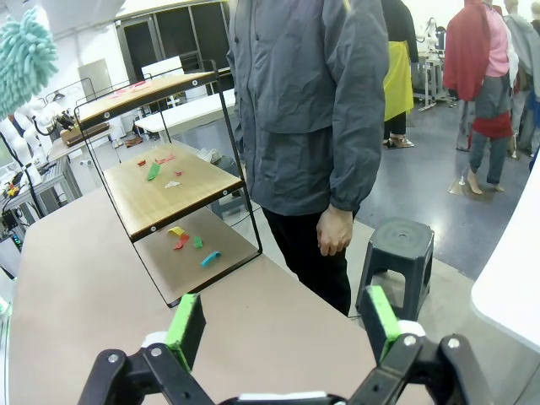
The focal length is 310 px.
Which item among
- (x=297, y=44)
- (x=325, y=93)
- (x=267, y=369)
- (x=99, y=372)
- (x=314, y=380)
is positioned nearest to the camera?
(x=99, y=372)

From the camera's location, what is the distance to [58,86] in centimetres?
443.5

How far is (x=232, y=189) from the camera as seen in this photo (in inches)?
19.66

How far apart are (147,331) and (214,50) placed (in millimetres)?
7717

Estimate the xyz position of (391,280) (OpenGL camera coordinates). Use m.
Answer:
(0.614, -0.352, -1.435)

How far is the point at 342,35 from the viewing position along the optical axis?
460mm

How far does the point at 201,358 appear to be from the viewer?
40.8 centimetres

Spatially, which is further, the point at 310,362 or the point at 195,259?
the point at 195,259

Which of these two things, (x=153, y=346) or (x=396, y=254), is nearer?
(x=153, y=346)

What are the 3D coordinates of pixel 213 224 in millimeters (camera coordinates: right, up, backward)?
(-135, -33, -713)

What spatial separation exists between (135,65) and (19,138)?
4780 millimetres

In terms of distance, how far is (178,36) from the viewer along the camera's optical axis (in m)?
6.05

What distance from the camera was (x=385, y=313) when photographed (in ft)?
0.37

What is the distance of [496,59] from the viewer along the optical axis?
4.418 ft

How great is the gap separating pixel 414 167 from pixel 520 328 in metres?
2.34

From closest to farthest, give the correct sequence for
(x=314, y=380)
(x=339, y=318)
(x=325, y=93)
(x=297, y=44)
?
(x=314, y=380), (x=339, y=318), (x=297, y=44), (x=325, y=93)

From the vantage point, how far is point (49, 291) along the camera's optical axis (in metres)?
0.59

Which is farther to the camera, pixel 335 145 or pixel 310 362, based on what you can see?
pixel 335 145

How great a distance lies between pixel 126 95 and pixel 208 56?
7.48 meters

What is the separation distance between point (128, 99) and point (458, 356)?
0.41 m

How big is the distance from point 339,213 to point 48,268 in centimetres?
76.4

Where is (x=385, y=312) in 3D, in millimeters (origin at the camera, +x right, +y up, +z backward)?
(47, -41, -113)

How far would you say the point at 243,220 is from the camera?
2.36m
